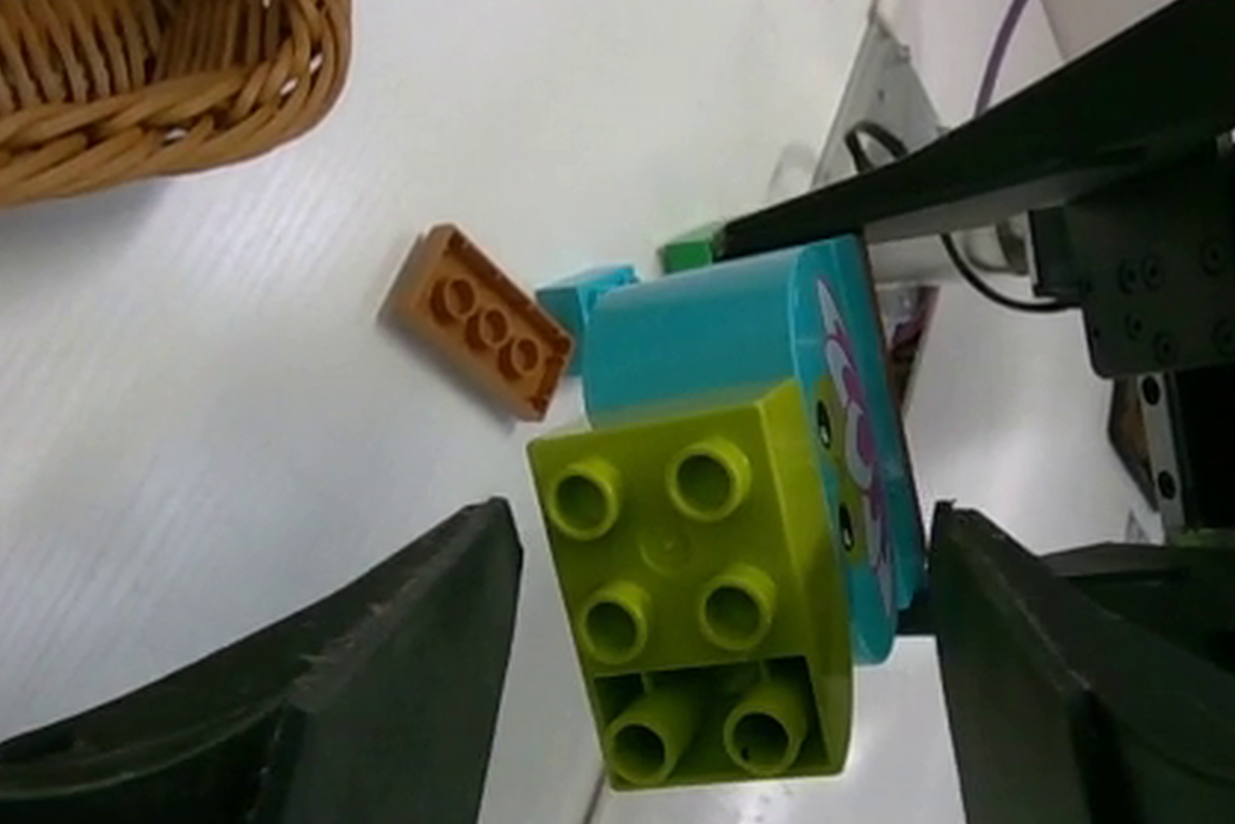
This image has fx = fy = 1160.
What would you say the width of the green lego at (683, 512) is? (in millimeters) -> That'd be about 34 millimeters.
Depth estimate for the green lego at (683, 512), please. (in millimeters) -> Roughly 135 millimeters from the viewpoint.
